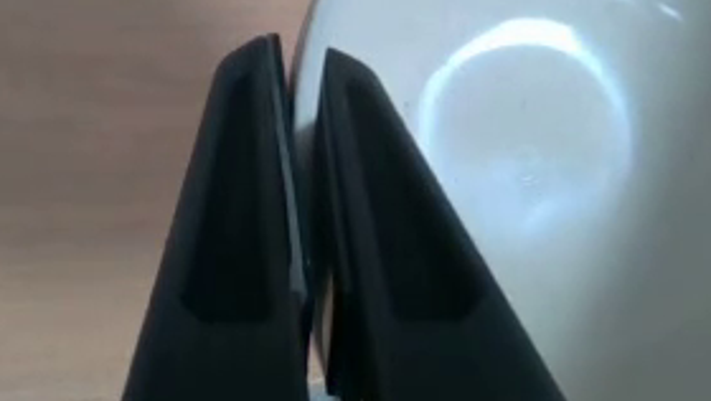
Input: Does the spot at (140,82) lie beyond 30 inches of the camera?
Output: no
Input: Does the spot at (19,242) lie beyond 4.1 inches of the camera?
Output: yes
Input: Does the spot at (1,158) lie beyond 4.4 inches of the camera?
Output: yes
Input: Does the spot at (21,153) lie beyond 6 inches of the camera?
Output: yes
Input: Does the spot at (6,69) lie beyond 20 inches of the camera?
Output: no
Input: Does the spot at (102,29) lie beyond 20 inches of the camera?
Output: no
